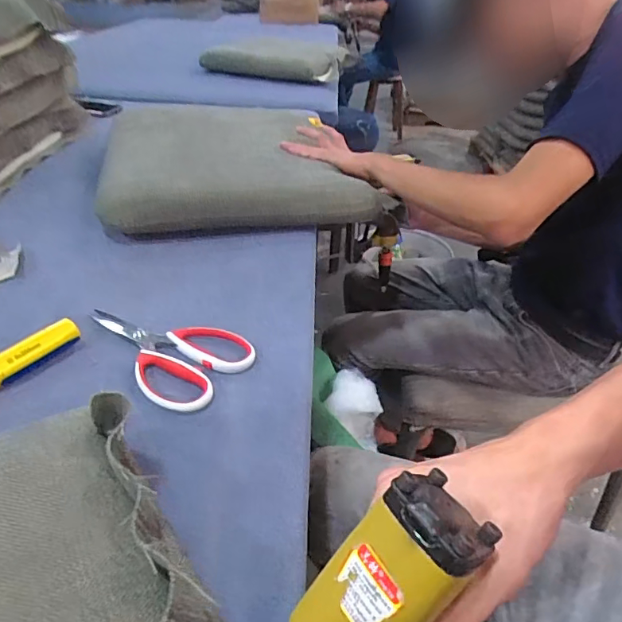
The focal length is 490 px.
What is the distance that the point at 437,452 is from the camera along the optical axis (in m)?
1.17

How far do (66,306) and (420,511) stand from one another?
1.572 feet

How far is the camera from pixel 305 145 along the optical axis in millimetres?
839

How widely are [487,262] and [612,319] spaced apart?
11.72 inches

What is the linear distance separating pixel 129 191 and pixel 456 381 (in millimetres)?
635

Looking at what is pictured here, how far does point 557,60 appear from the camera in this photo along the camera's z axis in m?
1.43

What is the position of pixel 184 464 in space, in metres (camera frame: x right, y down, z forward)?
(-0.100, 0.122, 0.391)

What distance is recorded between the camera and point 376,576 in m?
0.20

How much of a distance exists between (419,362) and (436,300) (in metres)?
0.21

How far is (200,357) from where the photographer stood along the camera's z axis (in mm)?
477

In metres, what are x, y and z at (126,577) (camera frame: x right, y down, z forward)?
(-0.102, 0.146, 0.271)

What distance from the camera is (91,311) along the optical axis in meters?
0.54

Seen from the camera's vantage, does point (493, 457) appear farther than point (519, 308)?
No

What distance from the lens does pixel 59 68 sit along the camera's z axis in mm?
984

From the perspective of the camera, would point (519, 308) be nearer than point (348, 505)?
No

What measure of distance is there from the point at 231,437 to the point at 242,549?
0.330 ft

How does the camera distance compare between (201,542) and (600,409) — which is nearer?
(600,409)

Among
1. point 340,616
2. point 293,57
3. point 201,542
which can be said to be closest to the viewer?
point 340,616

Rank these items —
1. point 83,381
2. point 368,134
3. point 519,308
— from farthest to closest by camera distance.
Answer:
point 368,134 → point 519,308 → point 83,381

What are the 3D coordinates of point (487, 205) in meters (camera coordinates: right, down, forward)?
(0.214, -0.128, 0.598)

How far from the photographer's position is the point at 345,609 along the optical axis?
0.20 metres

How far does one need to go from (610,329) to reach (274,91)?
1119 millimetres

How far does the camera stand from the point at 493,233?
23.96 inches
